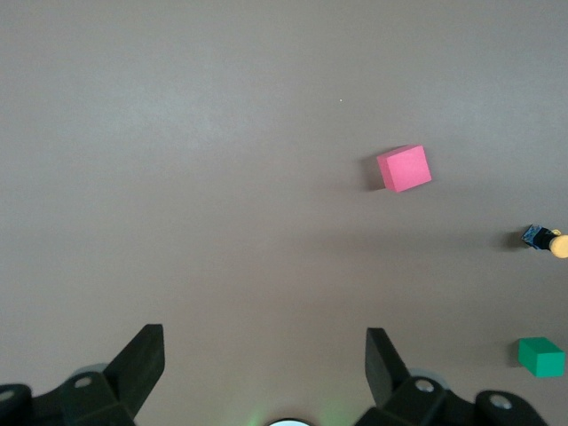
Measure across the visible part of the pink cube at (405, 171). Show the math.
Real span ≈ 6.8 cm
Edge pixels: (398, 148), (411, 187)
Apparent span = sqrt((411 - 398)^2 + (187 - 148)^2) = 41 px
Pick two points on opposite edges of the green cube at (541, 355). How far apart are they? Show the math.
Real span ≈ 7.1 cm
Edge pixels: (541, 337), (541, 376)
Apparent span = 376 - 337 = 39 px
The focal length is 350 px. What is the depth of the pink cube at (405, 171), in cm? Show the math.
Depth = focal length * real span / apparent span = 350 * 6.8 / 41 = 58.0 cm
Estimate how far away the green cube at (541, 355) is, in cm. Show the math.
Depth = focal length * real span / apparent span = 350 * 7.1 / 39 = 63.7 cm
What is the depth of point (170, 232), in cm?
62.8
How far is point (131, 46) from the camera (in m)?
0.565
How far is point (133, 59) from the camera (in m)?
0.569
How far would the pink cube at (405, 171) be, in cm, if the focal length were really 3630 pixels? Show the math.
Depth = focal length * real span / apparent span = 3630 * 6.8 / 41 = 602.0 cm
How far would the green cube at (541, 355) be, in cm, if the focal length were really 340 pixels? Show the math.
Depth = focal length * real span / apparent span = 340 * 7.1 / 39 = 61.9 cm
